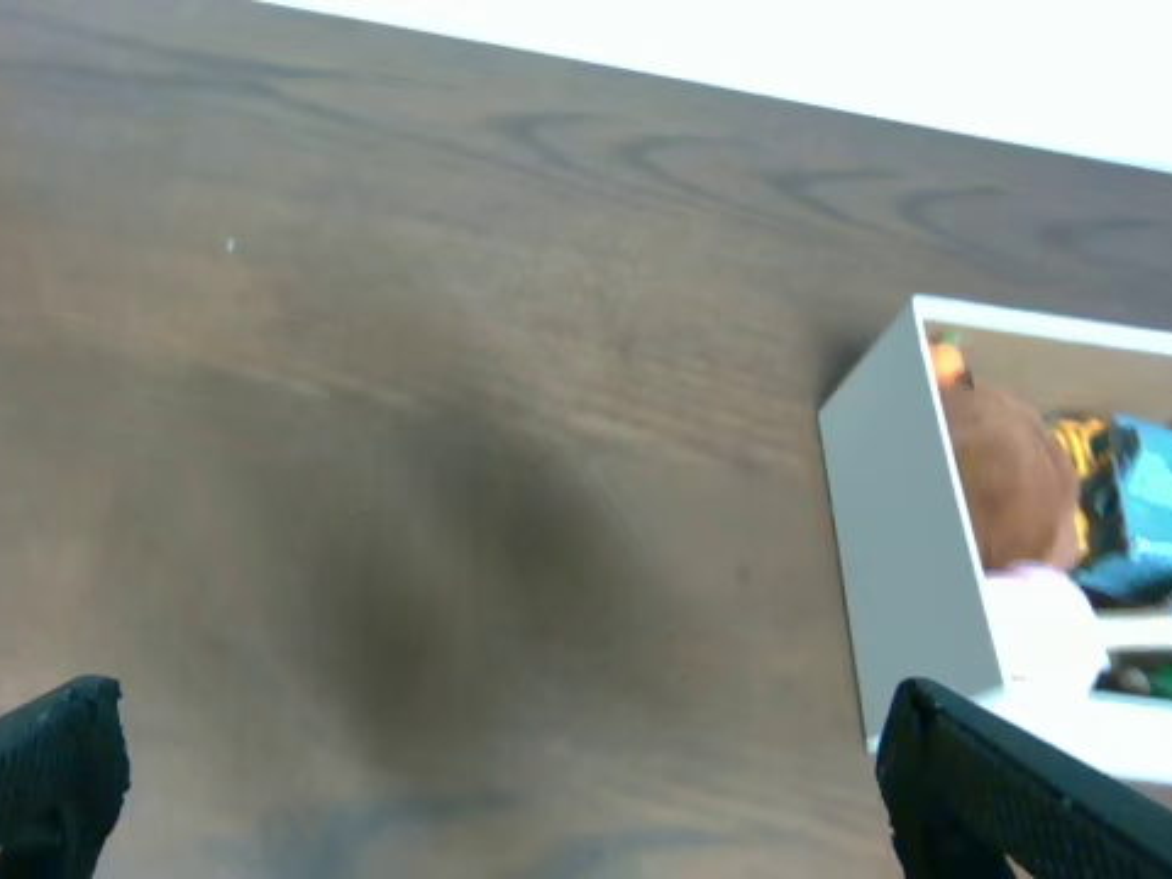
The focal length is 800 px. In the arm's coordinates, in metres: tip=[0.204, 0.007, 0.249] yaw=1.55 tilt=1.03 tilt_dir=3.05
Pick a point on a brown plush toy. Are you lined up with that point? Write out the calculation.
Brown plush toy: at (1014, 462)
Spot straight below the gripper: (405, 874)
Offset right in the picture ~ 0.245 m
Offset up in the picture ~ 0.151 m
Picture right, in the arm's axes = (cos(yaw), sin(yaw)) = (cos(1.55), sin(1.55)) = (0.021, 1.000)
Picture up, in the arm's axes = (-sin(yaw), cos(yaw)) = (-1.000, 0.021)
Move = offset right * picture right + offset up * picture up = 0.245 * (0.021, 1.000) + 0.151 * (-1.000, 0.021) = (-0.146, 0.248) m
New position = tip + move = (0.204, 0.007) + (-0.146, 0.248) = (0.058, 0.255) m
Distance to move = sqrt((-0.146)**2 + 0.248**2) = 0.288 m
Lined up (within 0.02 m)? 0.288 >= 0.02, so no
